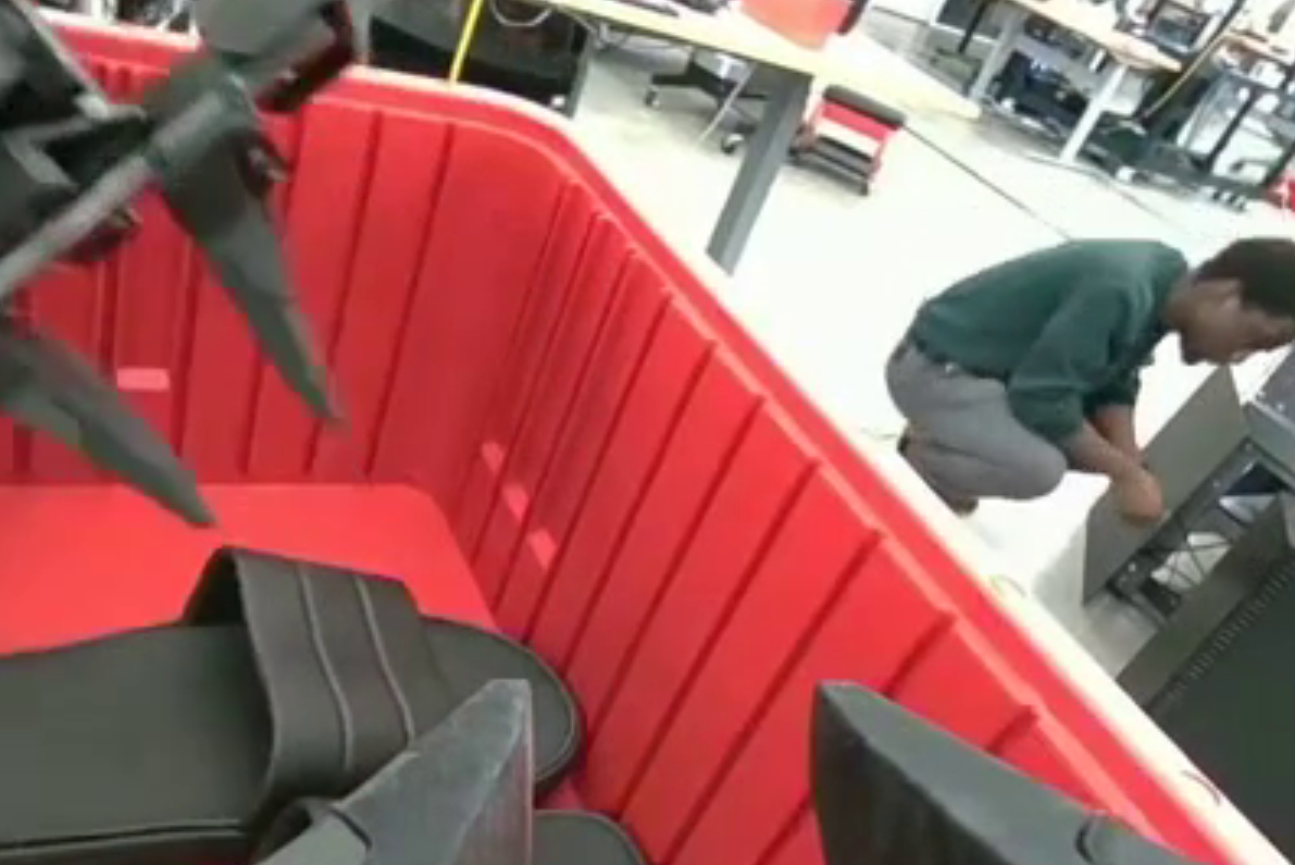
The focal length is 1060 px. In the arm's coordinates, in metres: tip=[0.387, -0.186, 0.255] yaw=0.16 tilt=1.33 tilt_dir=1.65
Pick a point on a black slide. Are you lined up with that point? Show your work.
Black slide: pixel (92, 762)
Going straight down, the gripper lands: below the picture
Error right in the picture ≈ -0.103 m
Error up in the picture ≈ 0.154 m
Picture right, in the arm's axes = (cos(yaw), sin(yaw)) = (cos(0.16), sin(0.16)) = (0.987, 0.159)
Picture up, in the arm's axes = (-sin(yaw), cos(yaw)) = (-0.159, 0.987)
Move = error right × picture right + error up × picture up = -0.103 × (0.987, 0.159) + 0.154 × (-0.159, 0.987) = (-0.126, 0.136) m
Target = tip + move = (0.387, -0.186) + (-0.126, 0.136) = (0.261, -0.050) m
Distance to move = √((-0.126)² + 0.136²) = 0.185 m
Lined up (within 0.02 m)? 0.185 ≥ 0.02, so no
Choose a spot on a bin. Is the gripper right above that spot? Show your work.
Bin: pixel (585, 468)
Going straight down, the gripper lands: below the picture
Error right in the picture ≈ 0.038 m
Error up in the picture ≈ 0.278 m
Picture right, in the arm's axes = (cos(yaw), sin(yaw)) = (cos(0.16), sin(0.16)) = (0.987, 0.159)
Picture up, in the arm's axes = (-sin(yaw), cos(yaw)) = (-0.159, 0.987)
Move = error right × picture right + error up × picture up = 0.038 × (0.987, 0.159) + 0.278 × (-0.159, 0.987) = (-0.007, 0.280) m
Target = tip + move = (0.387, -0.186) + (-0.007, 0.280) = (0.380, 0.094) m
Distance to move = √((-0.007)² + 0.280²) = 0.280 m
Lined up (within 0.02 m)? 0.280 ≥ 0.02, so no
